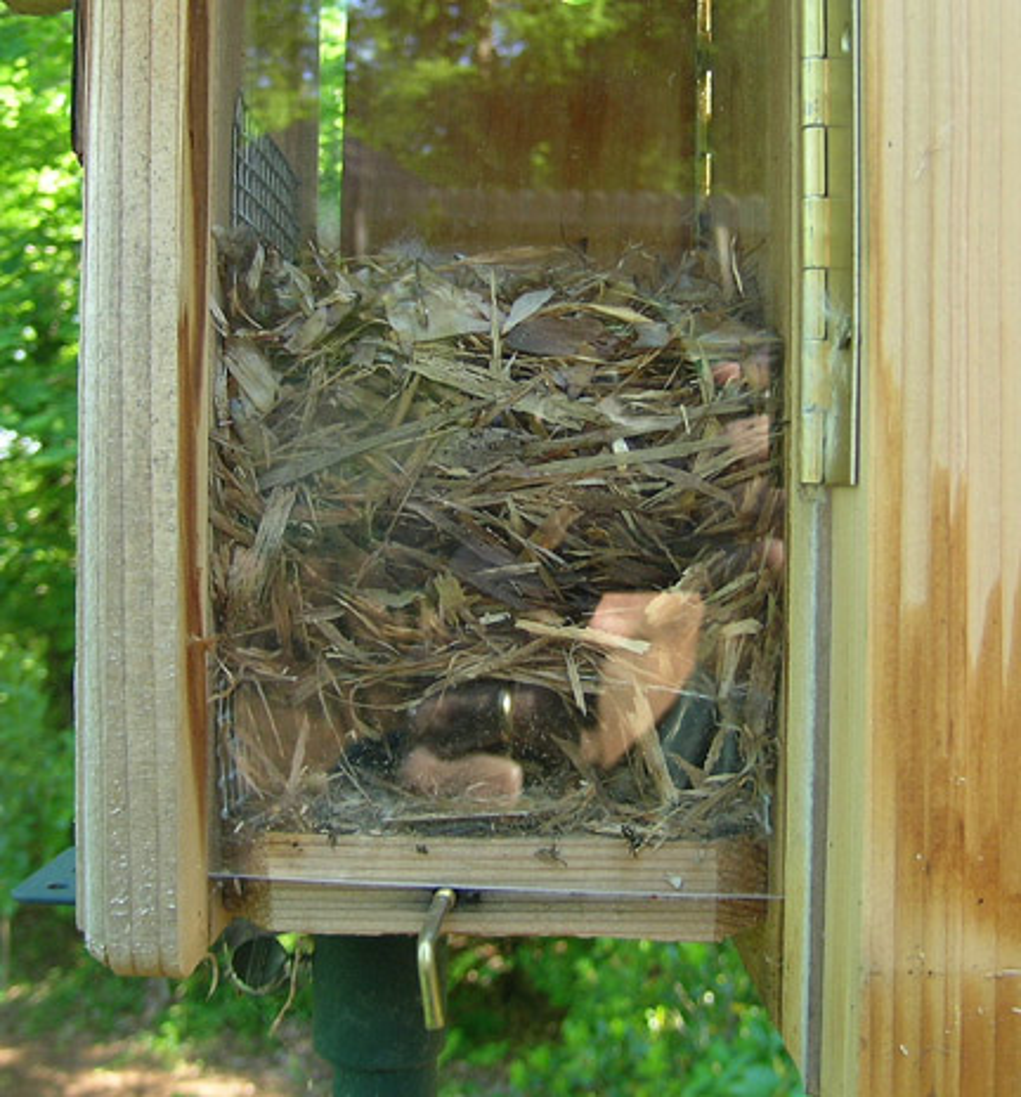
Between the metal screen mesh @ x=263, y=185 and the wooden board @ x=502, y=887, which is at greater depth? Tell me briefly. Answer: That's the metal screen mesh.
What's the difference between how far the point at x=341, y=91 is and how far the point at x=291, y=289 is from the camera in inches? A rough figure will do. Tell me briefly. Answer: It's 4 inches deeper.
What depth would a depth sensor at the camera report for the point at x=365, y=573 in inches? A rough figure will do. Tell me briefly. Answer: It's about 21 inches away.
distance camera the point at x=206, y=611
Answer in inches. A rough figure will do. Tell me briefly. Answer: Close to 20 inches.
